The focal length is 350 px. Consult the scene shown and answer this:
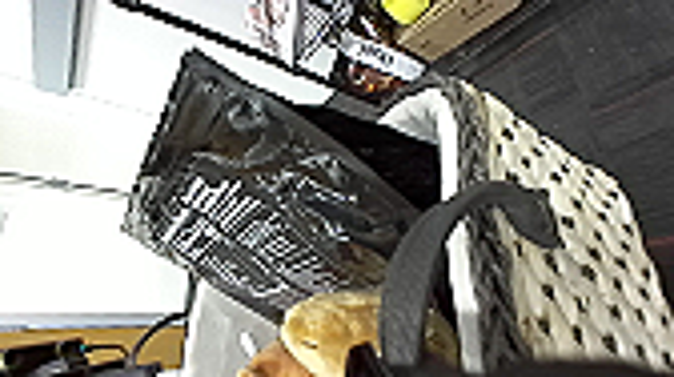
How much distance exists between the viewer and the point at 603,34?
44.0 centimetres

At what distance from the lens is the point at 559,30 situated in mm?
487

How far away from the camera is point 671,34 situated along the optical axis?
38.8 cm

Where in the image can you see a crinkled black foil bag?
[250,214]

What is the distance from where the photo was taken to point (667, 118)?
15.07 inches

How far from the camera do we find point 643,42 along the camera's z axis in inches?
16.02

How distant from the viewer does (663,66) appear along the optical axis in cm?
39.0
